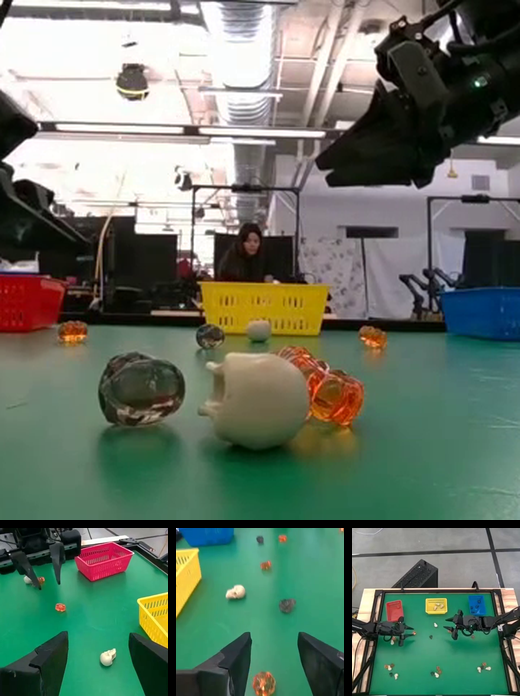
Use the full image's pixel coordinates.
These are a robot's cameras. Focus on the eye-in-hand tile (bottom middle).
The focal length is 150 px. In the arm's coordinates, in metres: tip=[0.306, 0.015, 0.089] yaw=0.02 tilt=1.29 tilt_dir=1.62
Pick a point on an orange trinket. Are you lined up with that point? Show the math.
Orange trinket: pixel (263, 682)
Where the gripper would land if lowered vertically: (276, 692)
Error right in the image: about -0.014 m
Error up in the image: about 0.010 m
Image right, in the arm's axes = (cos(yaw), sin(yaw)) = (cos(0.02), sin(0.02)) = (1.000, 0.020)
Image up, in the arm's axes = (-sin(yaw), cos(yaw)) = (-0.020, 1.000)
Move = error right * image right + error up * image up = -0.014 * (1.000, 0.020) + 0.010 * (-0.020, 1.000) = (-0.014, 0.010) m
Goal = tip + move = (0.306, 0.015) + (-0.014, 0.010) = (0.292, 0.025) m
Length of the move = sqrt((-0.014)^2 + 0.010^2) = 0.017 m
Lined up (within 0.02 m)? 0.017 < 0.02, so yes
